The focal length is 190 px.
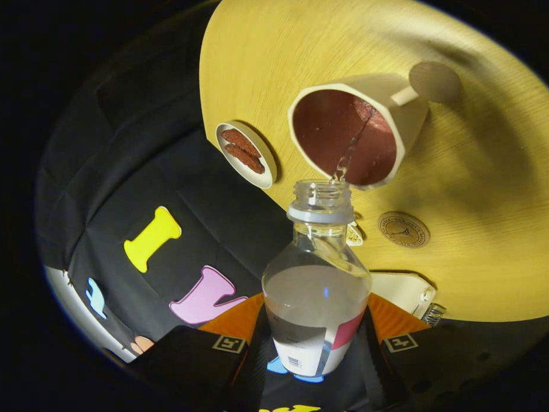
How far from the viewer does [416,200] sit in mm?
204

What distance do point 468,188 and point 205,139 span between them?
3.167ft

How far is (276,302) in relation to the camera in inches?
3.47

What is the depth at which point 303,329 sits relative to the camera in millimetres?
79

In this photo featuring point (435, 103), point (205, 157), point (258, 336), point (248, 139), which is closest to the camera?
point (258, 336)

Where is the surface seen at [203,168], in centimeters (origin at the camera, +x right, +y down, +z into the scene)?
(-30.9, -18.5, 77.8)

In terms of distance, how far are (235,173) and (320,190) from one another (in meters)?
0.714

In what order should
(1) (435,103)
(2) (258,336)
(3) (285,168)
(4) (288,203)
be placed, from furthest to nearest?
(4) (288,203)
(3) (285,168)
(1) (435,103)
(2) (258,336)

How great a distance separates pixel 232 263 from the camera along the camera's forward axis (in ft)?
2.087

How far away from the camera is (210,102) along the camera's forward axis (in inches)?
15.11

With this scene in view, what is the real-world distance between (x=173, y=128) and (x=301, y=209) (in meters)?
0.973

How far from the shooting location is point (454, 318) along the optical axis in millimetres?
330

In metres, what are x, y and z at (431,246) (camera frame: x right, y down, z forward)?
(0.258, 0.078, 0.236)

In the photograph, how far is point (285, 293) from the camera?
8.7 cm

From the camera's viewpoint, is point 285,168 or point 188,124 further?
point 188,124

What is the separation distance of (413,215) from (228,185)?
0.654 m

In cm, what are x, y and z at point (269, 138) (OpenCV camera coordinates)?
(-1.4, -14.5, 34.2)

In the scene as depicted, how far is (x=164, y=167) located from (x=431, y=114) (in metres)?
0.952

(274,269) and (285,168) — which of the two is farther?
(285,168)

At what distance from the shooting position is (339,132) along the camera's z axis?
0.498ft

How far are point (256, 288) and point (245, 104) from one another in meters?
0.609

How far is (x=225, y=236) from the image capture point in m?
0.671

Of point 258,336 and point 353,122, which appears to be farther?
point 353,122
